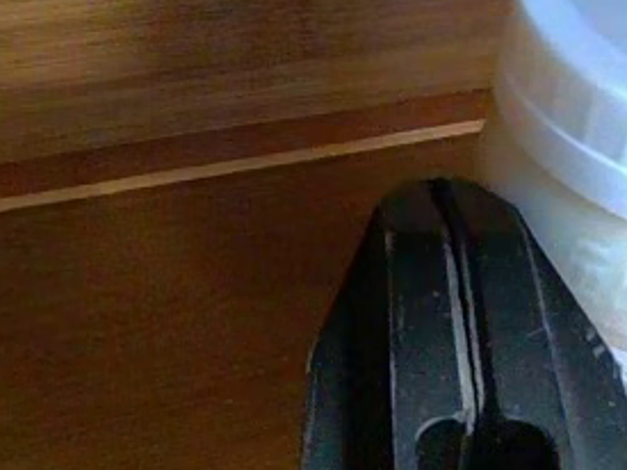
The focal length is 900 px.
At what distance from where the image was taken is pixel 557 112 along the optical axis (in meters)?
0.088

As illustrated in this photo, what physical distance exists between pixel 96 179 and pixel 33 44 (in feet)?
0.118

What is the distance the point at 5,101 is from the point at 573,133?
0.538 feet

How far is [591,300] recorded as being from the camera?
0.295ft

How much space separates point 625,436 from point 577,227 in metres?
0.024

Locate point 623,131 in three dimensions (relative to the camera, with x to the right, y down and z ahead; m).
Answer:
(0.029, -0.010, 0.083)

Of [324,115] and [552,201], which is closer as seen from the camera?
[552,201]

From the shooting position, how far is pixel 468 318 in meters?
0.078

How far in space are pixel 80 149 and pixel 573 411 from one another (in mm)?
183

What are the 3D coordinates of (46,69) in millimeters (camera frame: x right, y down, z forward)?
(-62, -39, 214)

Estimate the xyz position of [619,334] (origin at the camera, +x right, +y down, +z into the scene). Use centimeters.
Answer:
(3.1, 1.0, 9.2)

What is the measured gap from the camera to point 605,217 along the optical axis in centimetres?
8.7

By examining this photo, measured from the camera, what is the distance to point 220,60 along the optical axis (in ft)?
0.736

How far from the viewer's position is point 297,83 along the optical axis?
234 millimetres

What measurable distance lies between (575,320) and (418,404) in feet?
0.058

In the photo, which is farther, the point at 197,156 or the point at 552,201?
the point at 197,156

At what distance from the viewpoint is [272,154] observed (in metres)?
0.232

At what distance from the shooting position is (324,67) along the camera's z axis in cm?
23.3

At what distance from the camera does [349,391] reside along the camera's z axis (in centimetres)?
7.6

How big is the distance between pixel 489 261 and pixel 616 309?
0.016m
